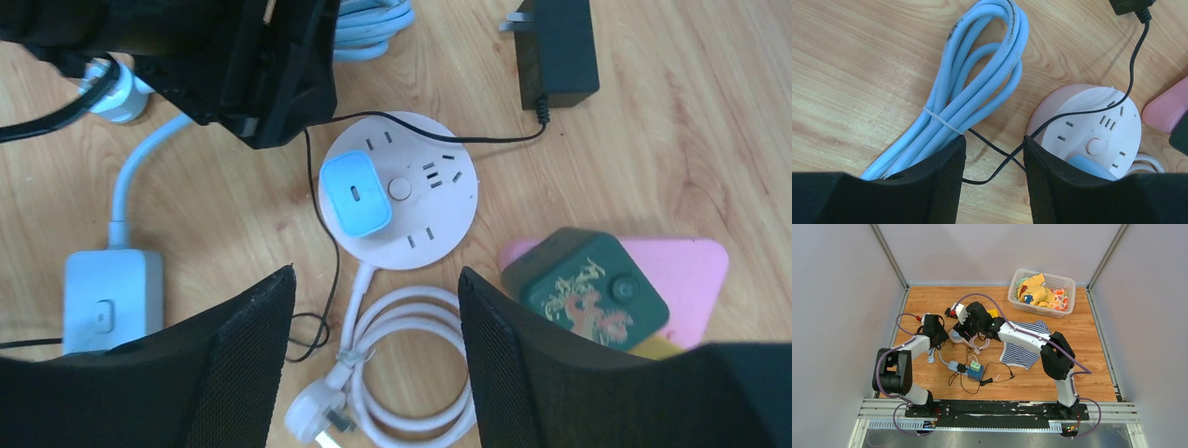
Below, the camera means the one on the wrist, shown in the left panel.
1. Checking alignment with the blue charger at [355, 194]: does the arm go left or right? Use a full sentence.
In this image, the blue charger at [355, 194] sits on the gripper's left.
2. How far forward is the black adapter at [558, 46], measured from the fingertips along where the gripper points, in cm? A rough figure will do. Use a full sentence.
Only counting the approach direction, the black adapter at [558, 46] is forward of the fingertip plane by 18 centimetres.
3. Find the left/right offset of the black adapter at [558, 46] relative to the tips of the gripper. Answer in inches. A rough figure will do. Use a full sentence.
To line the gripper up with the black adapter at [558, 46], it needs to move 5 inches to the right.
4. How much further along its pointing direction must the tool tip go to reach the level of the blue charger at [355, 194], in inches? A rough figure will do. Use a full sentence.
Projected onto the approach axis, the distance from the fingertips to the blue charger at [355, 194] comes to 2 inches.
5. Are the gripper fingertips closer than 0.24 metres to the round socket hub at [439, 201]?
Yes
